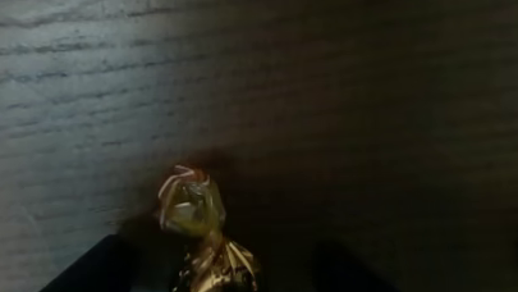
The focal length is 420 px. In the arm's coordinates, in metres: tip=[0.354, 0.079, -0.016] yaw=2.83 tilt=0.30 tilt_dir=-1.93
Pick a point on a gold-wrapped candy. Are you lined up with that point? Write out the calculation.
Gold-wrapped candy: at (210, 258)
Going straight down, the gripper lands at: (229, 237)
Gap right in the image ≈ -0.004 m
Gap up in the image ≈ 0.003 m
Image right, in the arm's axes = (cos(yaw), sin(yaw)) = (cos(2.83), sin(2.83)) = (-0.952, 0.307)
Image up, in the arm's axes = (-sin(yaw), cos(yaw)) = (-0.307, -0.952)
Move = gap right × image right + gap up × image up = -0.004 × (-0.952, 0.307) + 0.003 × (-0.307, -0.952) = (0.003, -0.004) m
Goal = tip + move = (0.354, 0.079) + (0.003, -0.004) = (0.357, 0.075) m
Distance to move = √(0.003² + (-0.004)²) = 0.005 m
Lined up (within 0.02 m)? 0.005 < 0.02, so yes
